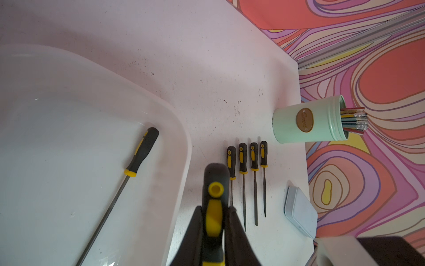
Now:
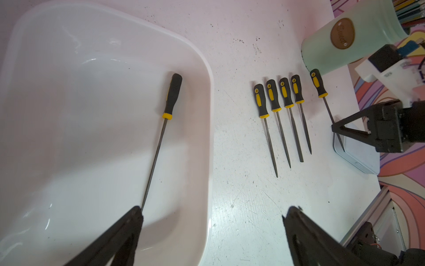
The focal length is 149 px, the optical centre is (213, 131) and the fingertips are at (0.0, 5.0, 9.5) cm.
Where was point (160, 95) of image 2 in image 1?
[132, 145]
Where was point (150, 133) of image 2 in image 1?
[107, 188]
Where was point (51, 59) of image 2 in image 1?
out of view
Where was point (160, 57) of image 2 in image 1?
[140, 111]
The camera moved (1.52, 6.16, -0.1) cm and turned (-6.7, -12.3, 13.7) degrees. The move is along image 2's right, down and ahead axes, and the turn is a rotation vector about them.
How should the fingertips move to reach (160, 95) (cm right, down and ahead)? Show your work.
In image 1: (132, 145)
Lens distortion: small
Without the rotation = (132, 145) rotated by (6.7, 12.3, -13.7) degrees = (173, 141)
Disparity in y = 141 − 95 = 46 px
Pixels from centre = 141 − 131 = 10 px
Depth = (focal length × move down − pixels from centre × move ahead) ÷ disparity = (149 × 6.16 − 10 × (-0.1)) ÷ 46 = (917.84 − (-1)) ÷ 46 = 918.84 ÷ 46 = 20.0 cm
Right of the camera ≈ -7.1 cm
Down from the camera ≈ -4.4 cm
From the fingertips = (right, down, depth) − fingertips = (-7.1, -4.4, 20.0) − (0.0, 5.0, 9.5) = (-7.1, -9.4, 10.5) cm
Is that point where the fingertips would close? no
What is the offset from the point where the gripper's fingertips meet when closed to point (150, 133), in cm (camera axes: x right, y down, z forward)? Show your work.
In image 1: (107, 188)
Lens distortion: small
Without the rotation = (107, 188) rotated by (6.7, 12.3, -13.7) degrees = (164, 181)
Disparity in y = 181 − 133 = 48 px
Pixels from centre = 181 − 131 = 50 px
Depth = (focal length × move down − pixels from centre × move ahead) ÷ disparity = (149 × 6.16 − 50 × (-0.1)) ÷ 48 = (917.84 − (-5)) ÷ 48 = 922.84 ÷ 48 = 19.2 cm
Right of the camera = (x − centre x) × depth ÷ focal length = (150 − 213) × 19.2 ÷ 149 = -8.1 cm
Down from the camera = (y − centre y) × depth ÷ focal length = (133 − 131) × 19.2 ÷ 149 = 0.3 cm
From the fingertips = (right, down, depth) − fingertips = (-8.1, 0.3, 19.2) − (0.0, 5.0, 9.5) = (-8.1, -4.7, 9.7) cm
Is that point where the fingertips would close? no
